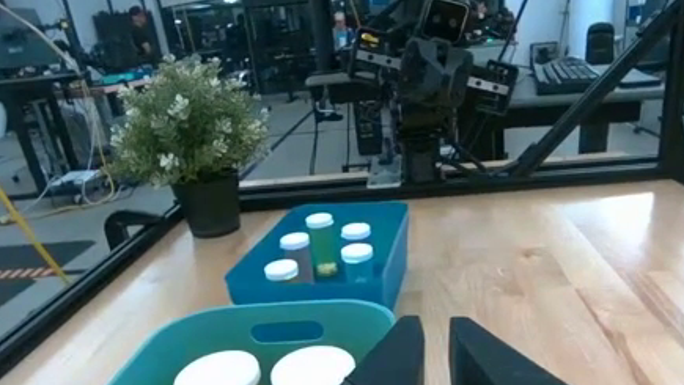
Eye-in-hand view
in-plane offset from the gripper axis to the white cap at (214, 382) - 10 cm to the left; 10 cm down
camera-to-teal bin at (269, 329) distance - 33 cm
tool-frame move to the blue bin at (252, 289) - 12 cm to the left; 10 cm down; 25 cm forward
